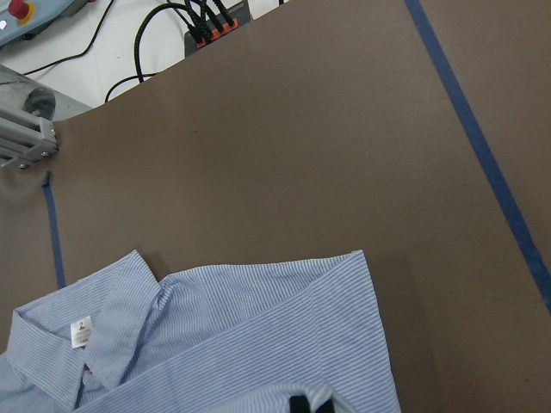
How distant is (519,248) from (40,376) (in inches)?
16.82

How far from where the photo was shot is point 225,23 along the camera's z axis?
48.2cm

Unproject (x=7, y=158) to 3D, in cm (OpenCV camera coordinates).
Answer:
(-28.5, -4.9, 42.0)

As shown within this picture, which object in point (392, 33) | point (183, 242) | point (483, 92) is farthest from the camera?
point (183, 242)

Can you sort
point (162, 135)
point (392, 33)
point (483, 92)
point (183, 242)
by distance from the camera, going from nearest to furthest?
point (483, 92), point (392, 33), point (183, 242), point (162, 135)

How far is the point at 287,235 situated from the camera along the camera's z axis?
1.063ft

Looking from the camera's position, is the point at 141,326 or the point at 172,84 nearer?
the point at 141,326

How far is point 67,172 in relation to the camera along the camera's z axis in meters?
0.422

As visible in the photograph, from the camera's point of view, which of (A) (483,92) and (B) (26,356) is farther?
(B) (26,356)

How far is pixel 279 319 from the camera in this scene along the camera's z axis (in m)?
0.310

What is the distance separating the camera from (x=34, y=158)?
0.427m

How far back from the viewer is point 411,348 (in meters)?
0.276

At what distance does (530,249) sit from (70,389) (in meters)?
0.399

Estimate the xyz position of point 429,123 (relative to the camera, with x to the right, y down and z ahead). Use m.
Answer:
(0.115, -0.062, 0.301)

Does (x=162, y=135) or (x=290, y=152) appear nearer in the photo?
(x=290, y=152)

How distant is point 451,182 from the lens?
288 mm

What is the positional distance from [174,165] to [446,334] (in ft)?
0.880

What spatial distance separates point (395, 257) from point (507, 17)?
7.79 inches

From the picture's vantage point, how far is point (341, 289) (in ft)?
0.959

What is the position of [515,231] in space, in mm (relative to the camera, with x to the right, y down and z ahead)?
(161, 18, 268)

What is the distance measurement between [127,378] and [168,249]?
116 mm

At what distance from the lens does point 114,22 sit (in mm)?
588

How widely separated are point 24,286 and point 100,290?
0.345ft
